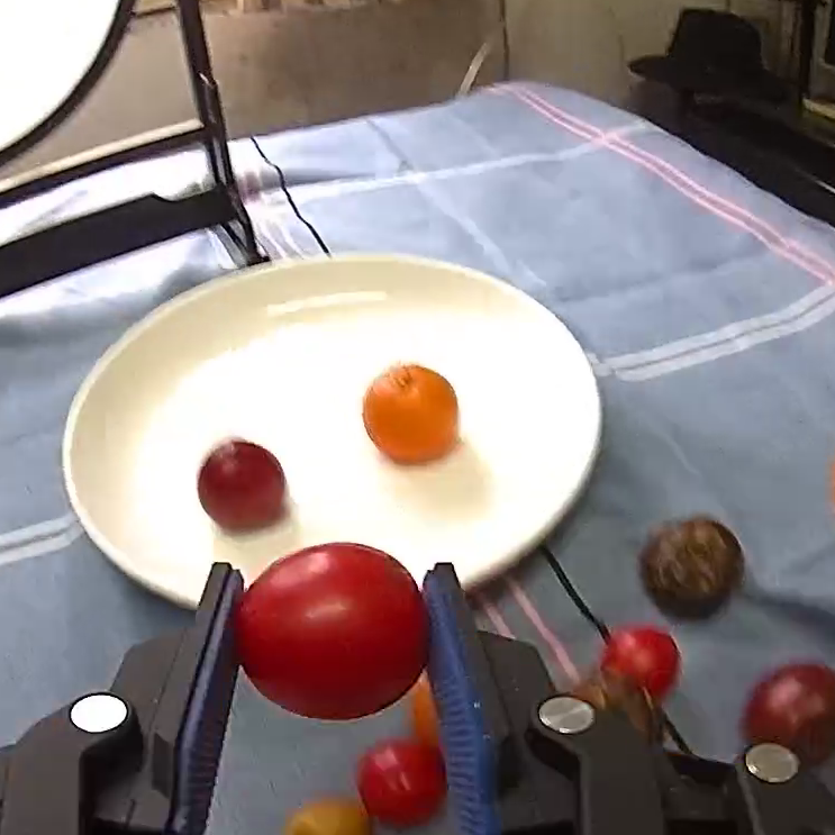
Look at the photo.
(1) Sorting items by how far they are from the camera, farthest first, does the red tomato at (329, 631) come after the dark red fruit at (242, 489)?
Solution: Yes.
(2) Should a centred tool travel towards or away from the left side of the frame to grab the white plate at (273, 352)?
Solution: Towards.
